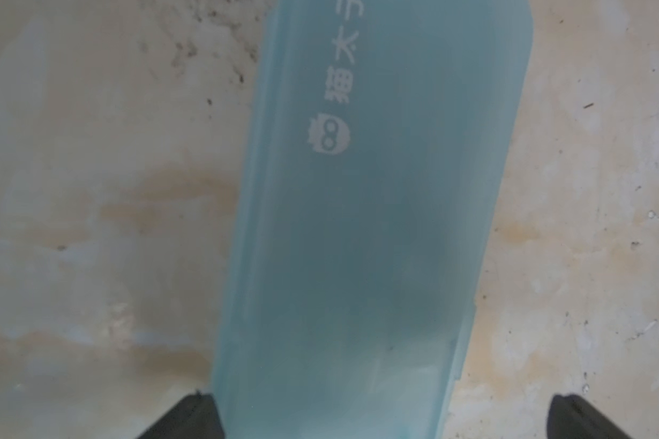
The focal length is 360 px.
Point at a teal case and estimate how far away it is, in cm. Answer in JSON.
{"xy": [399, 27], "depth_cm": 10.1}
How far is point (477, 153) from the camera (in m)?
0.120
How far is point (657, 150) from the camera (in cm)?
15.0
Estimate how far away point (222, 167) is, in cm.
9.8
